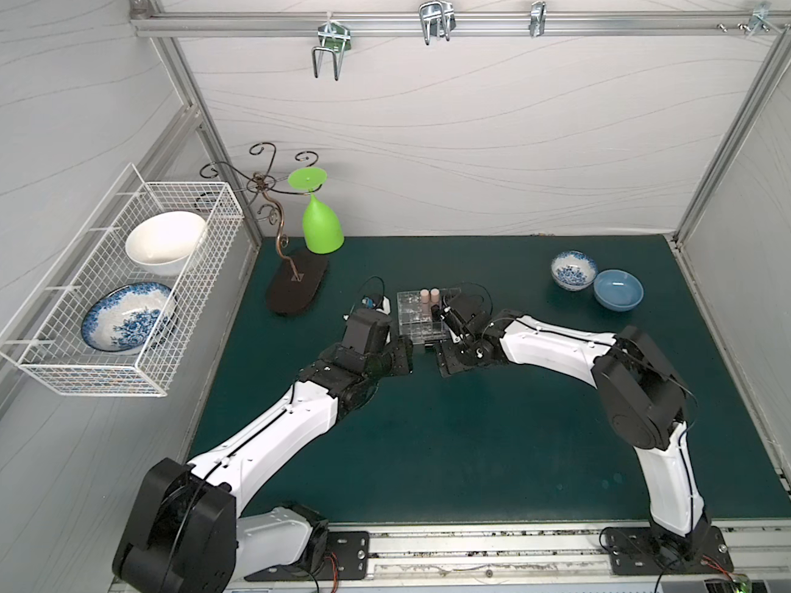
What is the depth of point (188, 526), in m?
0.404
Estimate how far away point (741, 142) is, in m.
1.026
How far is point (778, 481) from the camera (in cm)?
83.8
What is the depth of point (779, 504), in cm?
82.0
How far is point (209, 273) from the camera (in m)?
0.711
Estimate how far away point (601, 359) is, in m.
0.549
